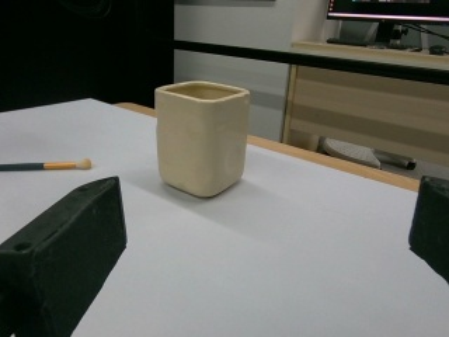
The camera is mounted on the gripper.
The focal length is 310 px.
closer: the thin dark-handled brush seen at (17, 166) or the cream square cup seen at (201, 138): cream square cup
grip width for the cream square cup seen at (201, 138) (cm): 9.6
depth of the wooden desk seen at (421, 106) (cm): 124.4
